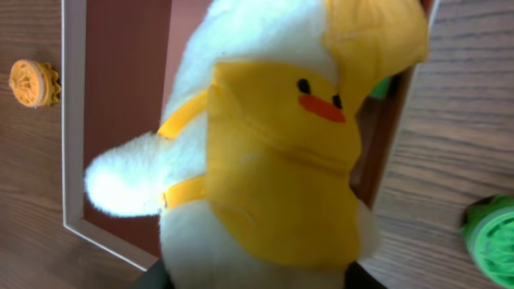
Q: Say the move that gets the fingers lined up with the plush duck.
A: 0.3 centimeters left, then 3.8 centimeters up.
Q: The plush duck is how far from the camera?
A: 6.4 centimeters.
